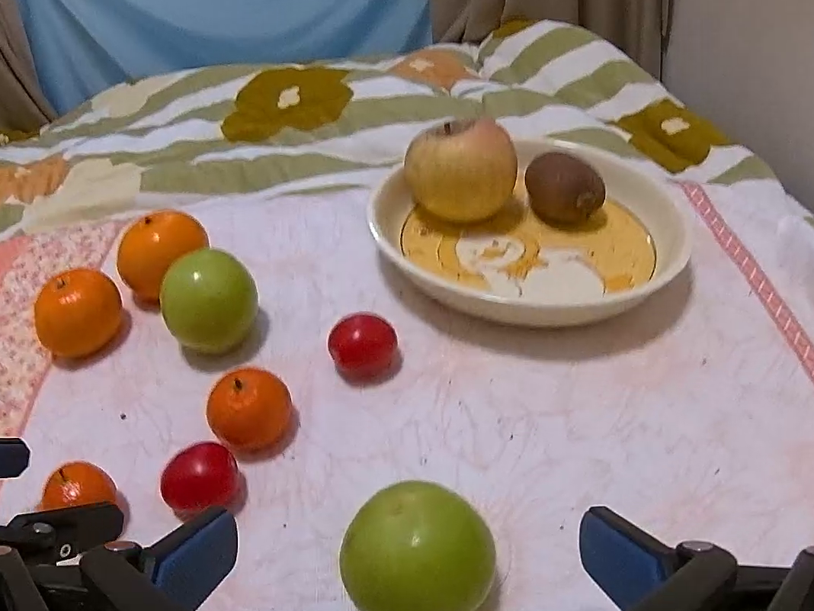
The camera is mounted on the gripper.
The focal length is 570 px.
Looking at the small red tomato seen at (359, 340), how wide is it, in cm? Answer in a sentence.
=> It's about 3.2 centimeters across.
Camera-wise, the small red tomato seen at (359, 340) or the cream plate, which is closer? Answer in a sentence.
=> The nearer one is the small red tomato.
Where along the depth axis is the green apple seen at (418, 557), counting from the camera, in cm? Tell me briefly.
=> Somewhere near 17.0 centimeters.
